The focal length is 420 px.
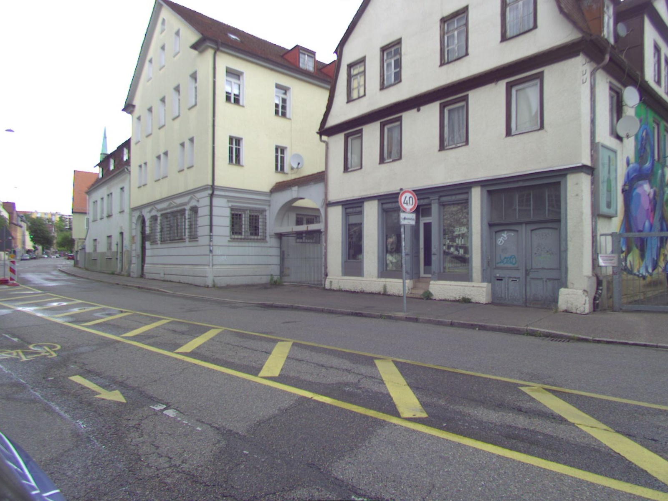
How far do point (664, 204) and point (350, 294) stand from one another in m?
12.0

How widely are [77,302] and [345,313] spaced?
9020 millimetres

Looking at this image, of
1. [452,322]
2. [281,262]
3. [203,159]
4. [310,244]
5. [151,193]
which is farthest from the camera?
[151,193]

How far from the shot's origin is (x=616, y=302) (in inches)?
446

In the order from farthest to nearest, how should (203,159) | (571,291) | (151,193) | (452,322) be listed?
1. (151,193)
2. (203,159)
3. (571,291)
4. (452,322)

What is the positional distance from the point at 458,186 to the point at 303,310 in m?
6.04

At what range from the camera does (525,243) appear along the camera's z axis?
1159 cm

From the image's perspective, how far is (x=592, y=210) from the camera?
10.6m

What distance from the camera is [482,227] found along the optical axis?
40.5ft

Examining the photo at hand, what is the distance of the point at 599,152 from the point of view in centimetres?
1067

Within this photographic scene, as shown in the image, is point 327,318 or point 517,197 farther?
point 517,197

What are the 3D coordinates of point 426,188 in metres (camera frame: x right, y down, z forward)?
(3.09, -1.99, 13.71)

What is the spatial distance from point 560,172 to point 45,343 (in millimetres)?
11832

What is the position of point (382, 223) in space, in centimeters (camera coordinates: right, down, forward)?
(182, -96, 1550)

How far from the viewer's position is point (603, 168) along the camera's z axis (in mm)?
10709

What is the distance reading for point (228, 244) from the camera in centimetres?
1983

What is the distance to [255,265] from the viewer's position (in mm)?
20667

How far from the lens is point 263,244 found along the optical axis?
68.9 ft

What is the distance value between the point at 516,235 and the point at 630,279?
3.78 metres

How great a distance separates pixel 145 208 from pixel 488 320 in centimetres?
2263

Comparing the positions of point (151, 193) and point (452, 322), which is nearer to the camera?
point (452, 322)

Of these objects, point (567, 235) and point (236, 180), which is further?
point (236, 180)

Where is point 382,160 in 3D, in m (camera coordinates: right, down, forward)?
(1.79, -3.23, 15.44)
